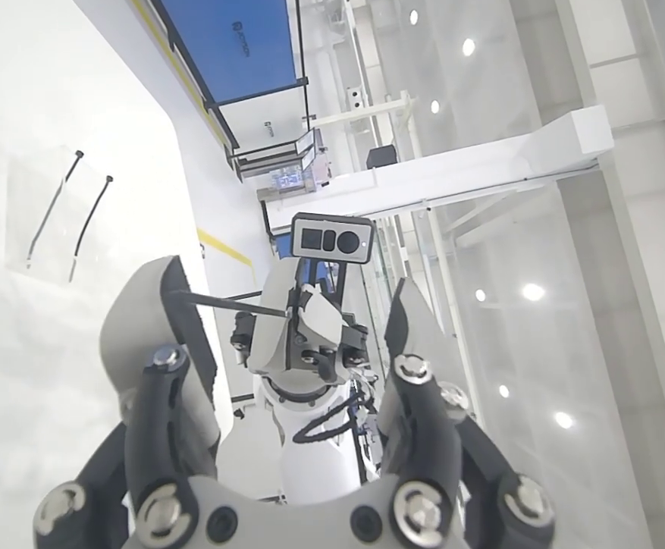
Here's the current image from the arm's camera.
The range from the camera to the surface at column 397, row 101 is 4.85 metres.
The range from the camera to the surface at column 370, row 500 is 0.06 metres.
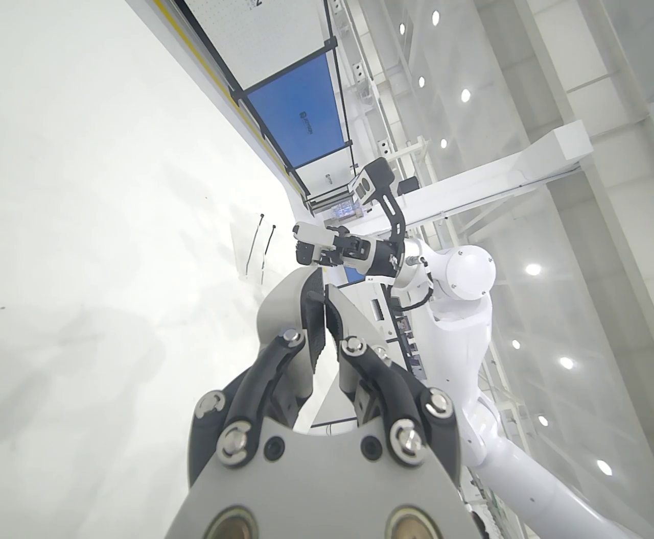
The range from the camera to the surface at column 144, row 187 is 0.21 metres.
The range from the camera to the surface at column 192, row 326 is 0.21 metres.
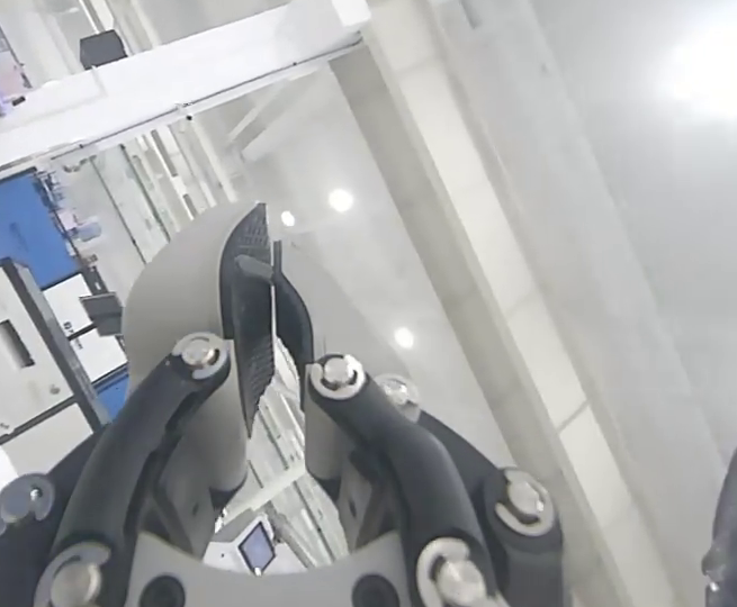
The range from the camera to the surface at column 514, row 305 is 3.64 metres.
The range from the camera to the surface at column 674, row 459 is 3.66 metres.
